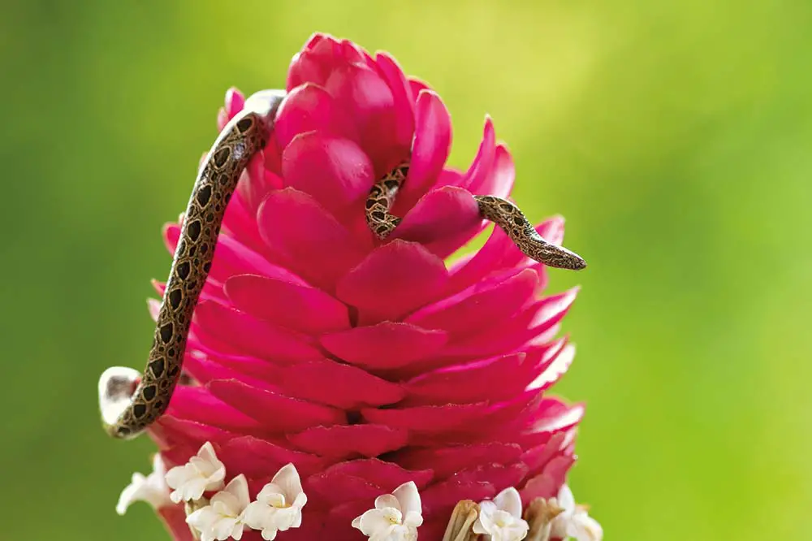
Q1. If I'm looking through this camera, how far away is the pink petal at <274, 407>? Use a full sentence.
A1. The pink petal at <274, 407> has a depth from the camera of 291mm.

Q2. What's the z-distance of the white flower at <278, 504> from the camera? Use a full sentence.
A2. From where the picture was taken, the white flower at <278, 504> is about 288mm away.

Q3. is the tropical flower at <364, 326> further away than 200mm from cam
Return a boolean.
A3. True

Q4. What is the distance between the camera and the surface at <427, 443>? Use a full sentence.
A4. The surface at <427, 443> appears at a camera distance of 301mm.

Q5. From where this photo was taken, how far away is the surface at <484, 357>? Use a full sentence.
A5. The image puts the surface at <484, 357> at a depth of 305mm.

